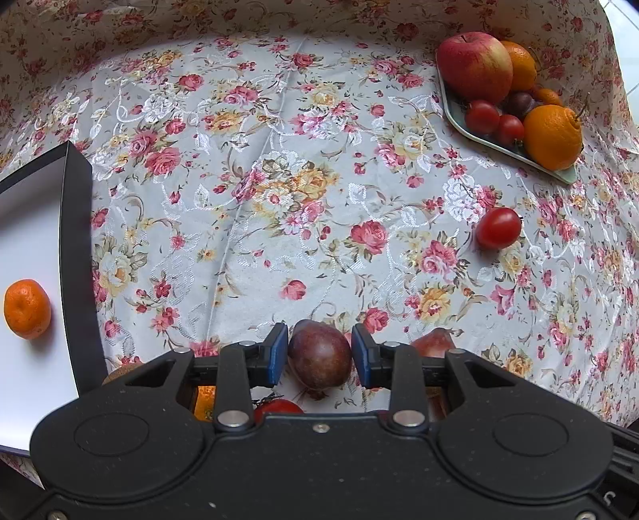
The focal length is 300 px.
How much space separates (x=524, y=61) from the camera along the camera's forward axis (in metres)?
0.21

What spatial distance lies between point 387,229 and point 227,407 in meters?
0.16

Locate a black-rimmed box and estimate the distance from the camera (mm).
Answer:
[76, 256], 143 mm

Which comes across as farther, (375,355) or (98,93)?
(98,93)

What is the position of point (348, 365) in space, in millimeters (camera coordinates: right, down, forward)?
(13, 50, 138)

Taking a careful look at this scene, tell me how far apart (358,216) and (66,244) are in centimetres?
19.4

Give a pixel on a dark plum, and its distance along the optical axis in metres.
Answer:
[320,354], 0.134 metres

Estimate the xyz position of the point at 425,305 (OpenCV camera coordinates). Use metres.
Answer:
(0.068, 0.029, 0.188)

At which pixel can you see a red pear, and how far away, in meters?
(433,342), 0.156 meters

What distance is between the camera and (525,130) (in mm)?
222

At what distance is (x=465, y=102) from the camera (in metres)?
0.24

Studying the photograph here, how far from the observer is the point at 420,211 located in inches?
8.08

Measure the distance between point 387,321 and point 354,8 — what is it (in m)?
0.31

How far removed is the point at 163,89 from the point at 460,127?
10.57 inches

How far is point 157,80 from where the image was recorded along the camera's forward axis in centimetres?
21.3

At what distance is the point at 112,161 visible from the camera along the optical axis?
0.19 meters

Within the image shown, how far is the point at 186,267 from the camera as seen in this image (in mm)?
175

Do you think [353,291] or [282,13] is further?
[282,13]

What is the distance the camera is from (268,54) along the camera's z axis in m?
0.23

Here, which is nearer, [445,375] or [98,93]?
[445,375]
